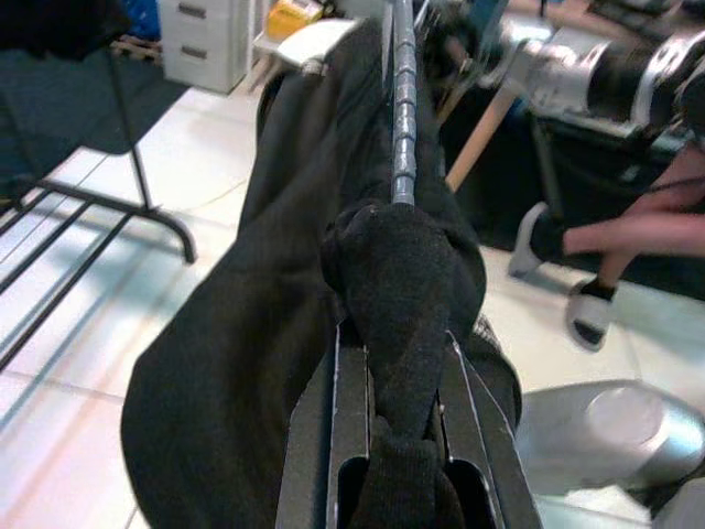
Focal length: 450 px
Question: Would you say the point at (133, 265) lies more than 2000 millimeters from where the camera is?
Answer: no

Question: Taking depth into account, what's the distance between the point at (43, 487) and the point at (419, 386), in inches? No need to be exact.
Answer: 39 inches

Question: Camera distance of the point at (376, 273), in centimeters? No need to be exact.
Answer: 8 centimeters

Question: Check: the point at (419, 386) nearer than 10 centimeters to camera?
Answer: yes

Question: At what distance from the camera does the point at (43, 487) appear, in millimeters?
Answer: 797 millimeters

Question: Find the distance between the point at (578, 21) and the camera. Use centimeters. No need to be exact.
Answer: 86 centimeters

